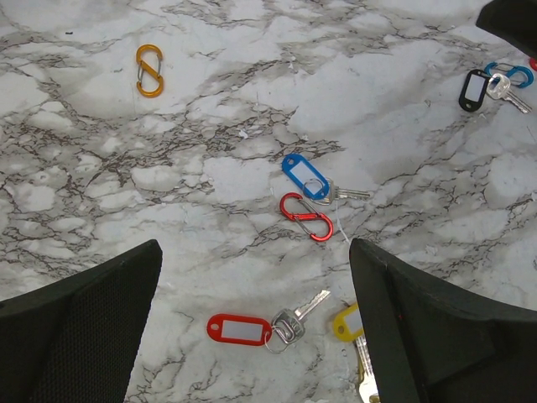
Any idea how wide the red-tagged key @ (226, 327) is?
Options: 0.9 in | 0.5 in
0.9 in
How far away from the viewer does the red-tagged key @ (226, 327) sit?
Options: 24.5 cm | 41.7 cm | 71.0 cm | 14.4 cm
24.5 cm
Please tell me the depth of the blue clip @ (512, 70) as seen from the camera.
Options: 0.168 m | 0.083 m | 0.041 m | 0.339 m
0.339 m
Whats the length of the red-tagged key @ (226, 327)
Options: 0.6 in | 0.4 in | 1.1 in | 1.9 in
1.9 in
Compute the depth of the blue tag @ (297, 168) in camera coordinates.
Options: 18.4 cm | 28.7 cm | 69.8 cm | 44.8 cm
28.7 cm
